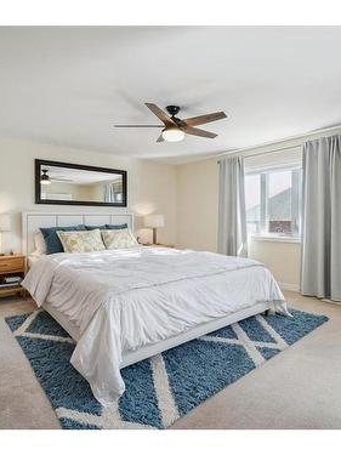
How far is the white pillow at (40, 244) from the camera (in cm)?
412.9
